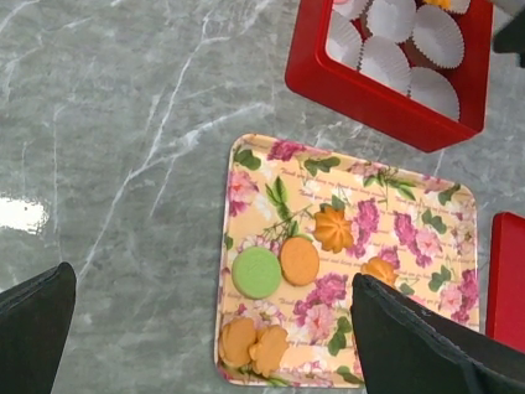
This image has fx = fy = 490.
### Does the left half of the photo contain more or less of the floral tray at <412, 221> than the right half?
less

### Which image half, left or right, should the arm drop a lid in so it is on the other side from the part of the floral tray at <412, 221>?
left

